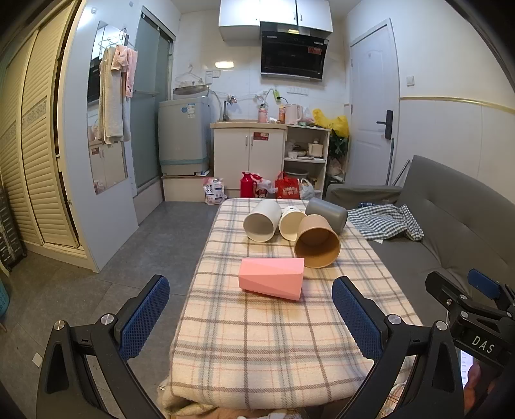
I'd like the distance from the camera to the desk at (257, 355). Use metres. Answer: 0.208 metres
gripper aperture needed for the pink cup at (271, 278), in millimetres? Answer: 58 millimetres
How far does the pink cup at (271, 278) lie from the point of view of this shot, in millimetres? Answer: 278 millimetres
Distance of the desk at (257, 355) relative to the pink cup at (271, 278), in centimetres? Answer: 11.2 centimetres
